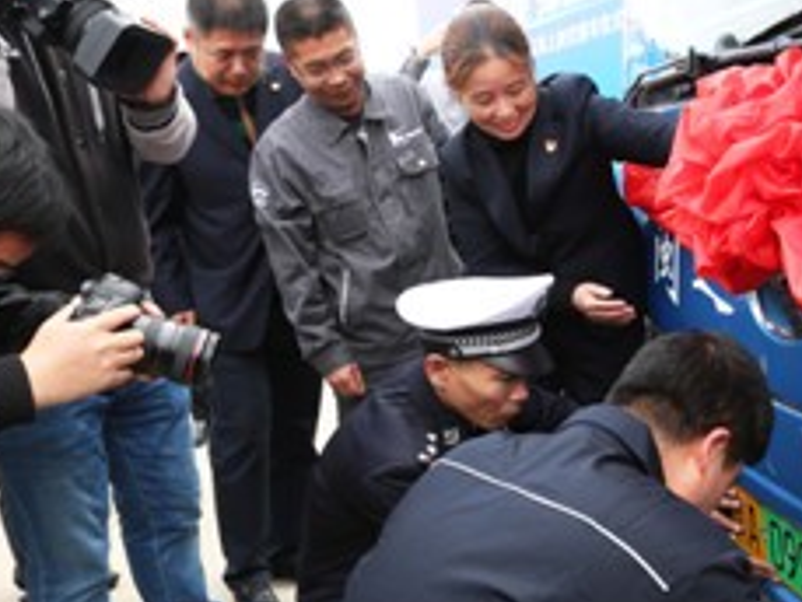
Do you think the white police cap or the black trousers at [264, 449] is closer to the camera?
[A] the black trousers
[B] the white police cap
B
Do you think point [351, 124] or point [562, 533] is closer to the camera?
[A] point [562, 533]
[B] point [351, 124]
A
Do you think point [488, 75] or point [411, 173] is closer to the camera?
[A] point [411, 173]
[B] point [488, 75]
B
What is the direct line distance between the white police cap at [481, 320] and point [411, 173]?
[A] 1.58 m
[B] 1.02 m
B
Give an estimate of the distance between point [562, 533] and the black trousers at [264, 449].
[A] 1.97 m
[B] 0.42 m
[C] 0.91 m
A
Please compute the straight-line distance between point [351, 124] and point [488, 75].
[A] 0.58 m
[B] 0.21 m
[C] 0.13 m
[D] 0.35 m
A
